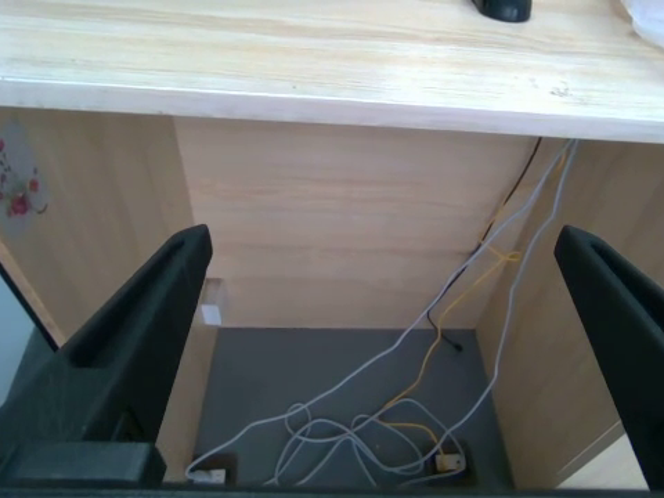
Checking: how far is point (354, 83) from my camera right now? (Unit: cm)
approximately 31.3cm
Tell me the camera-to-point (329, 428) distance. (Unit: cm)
approximately 107.2cm
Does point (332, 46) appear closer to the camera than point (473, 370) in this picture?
yes
